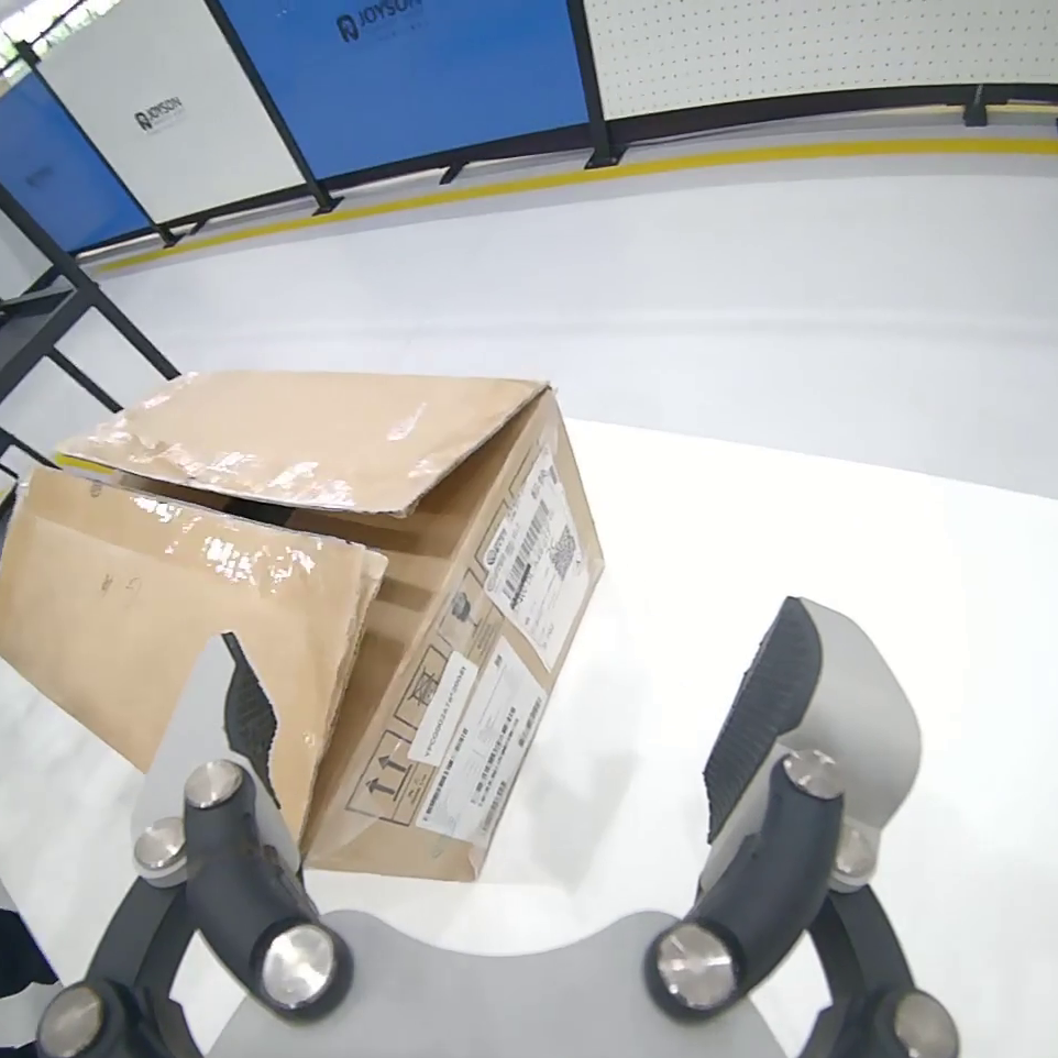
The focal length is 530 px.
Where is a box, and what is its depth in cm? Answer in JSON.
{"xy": [277, 441], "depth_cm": 26.9}
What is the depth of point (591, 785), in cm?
31.8
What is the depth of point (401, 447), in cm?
23.6
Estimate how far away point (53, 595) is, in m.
0.29
